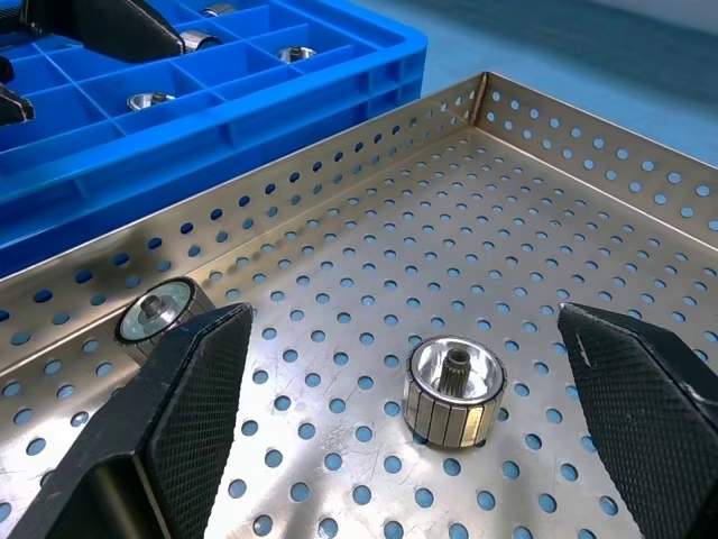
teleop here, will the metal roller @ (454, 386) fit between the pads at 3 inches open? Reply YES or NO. YES.
